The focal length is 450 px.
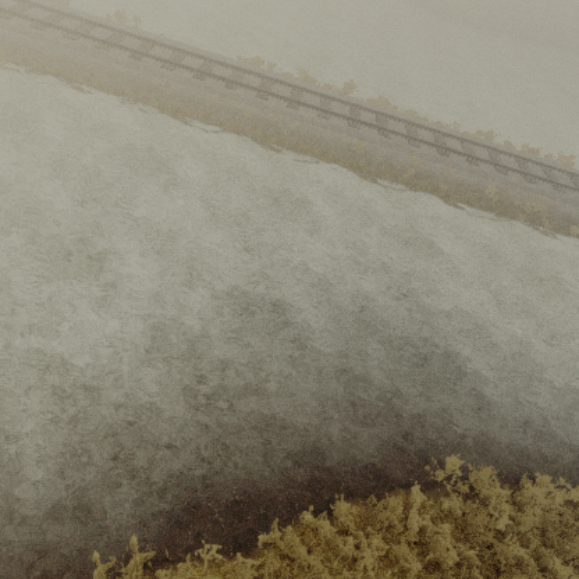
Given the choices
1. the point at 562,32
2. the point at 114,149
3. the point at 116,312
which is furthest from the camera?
the point at 562,32

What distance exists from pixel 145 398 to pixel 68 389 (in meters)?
1.59

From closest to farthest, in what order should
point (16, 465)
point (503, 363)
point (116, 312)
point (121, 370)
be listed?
point (16, 465) → point (121, 370) → point (116, 312) → point (503, 363)

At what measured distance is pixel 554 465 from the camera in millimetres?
11689

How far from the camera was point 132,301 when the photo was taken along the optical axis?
37.3 ft

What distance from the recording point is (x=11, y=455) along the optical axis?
27.9 feet

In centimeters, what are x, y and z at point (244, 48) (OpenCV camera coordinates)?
(-260, -1382, 2395)

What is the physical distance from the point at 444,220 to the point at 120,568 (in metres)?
15.3

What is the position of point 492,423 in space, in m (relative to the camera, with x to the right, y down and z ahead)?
(5.14, 3.34, 11.99)

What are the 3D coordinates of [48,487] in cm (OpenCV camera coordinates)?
(-438, 352, 834)

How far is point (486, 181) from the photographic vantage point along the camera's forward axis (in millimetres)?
19489

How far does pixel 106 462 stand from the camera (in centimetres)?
887

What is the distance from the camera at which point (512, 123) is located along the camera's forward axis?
1082 inches

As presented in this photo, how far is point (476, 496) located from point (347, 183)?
37.7ft

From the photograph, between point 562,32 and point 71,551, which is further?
point 562,32

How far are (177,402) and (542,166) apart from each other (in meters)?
20.6

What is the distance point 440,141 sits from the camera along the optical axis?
2045 cm

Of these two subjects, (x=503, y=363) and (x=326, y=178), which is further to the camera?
(x=326, y=178)

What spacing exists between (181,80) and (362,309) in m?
12.5

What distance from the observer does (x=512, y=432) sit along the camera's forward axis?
39.4ft

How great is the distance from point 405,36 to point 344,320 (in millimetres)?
30468

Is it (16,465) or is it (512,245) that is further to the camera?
(512,245)

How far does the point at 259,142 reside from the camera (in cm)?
1773
